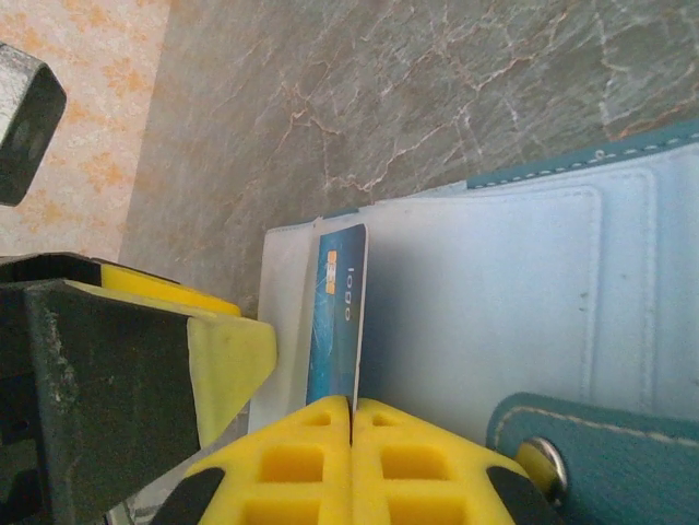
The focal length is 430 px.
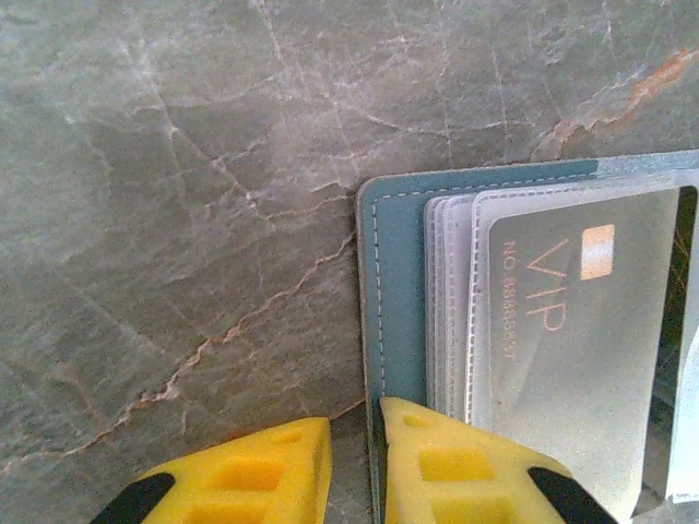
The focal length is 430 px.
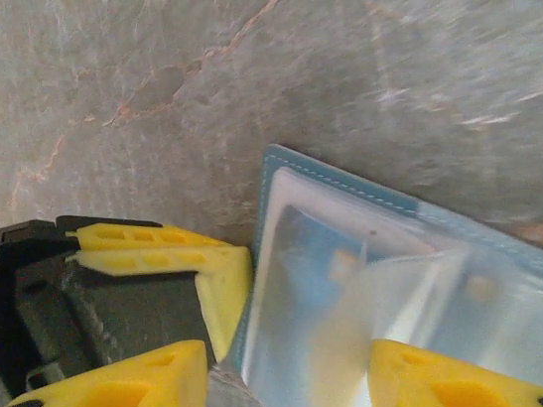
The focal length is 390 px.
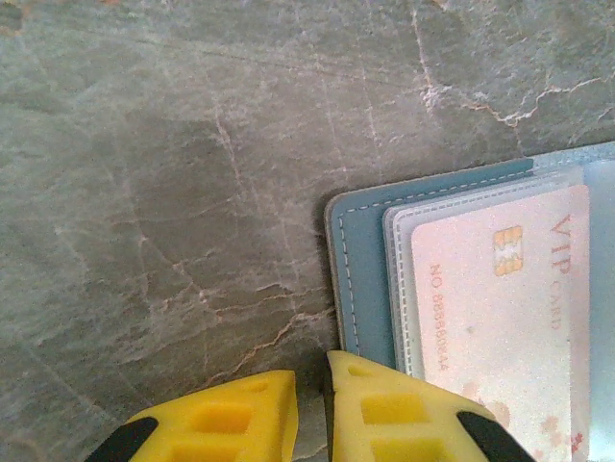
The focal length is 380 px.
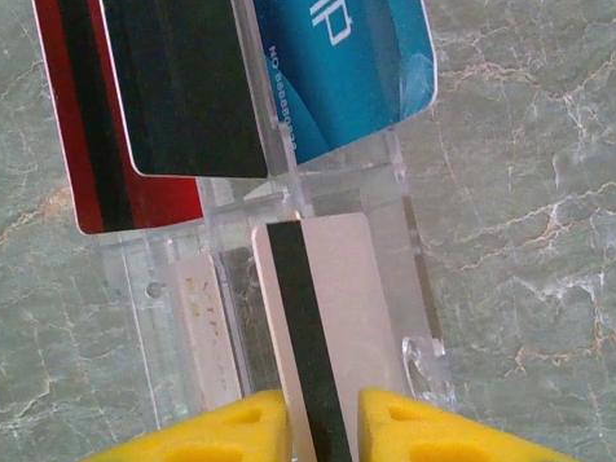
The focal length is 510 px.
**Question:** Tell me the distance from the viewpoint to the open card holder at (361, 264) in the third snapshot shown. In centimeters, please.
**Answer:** about 11.6 cm

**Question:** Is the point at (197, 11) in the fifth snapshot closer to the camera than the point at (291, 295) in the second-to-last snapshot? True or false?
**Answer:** false

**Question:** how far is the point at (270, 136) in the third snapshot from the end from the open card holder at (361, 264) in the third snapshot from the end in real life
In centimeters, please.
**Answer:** about 5.7 cm

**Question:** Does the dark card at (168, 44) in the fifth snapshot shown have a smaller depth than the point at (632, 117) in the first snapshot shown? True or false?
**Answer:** false

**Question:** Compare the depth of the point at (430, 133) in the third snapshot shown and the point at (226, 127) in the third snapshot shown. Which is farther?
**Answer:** the point at (226, 127) in the third snapshot shown

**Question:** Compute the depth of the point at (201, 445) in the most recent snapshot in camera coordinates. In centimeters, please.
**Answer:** about 7.2 cm

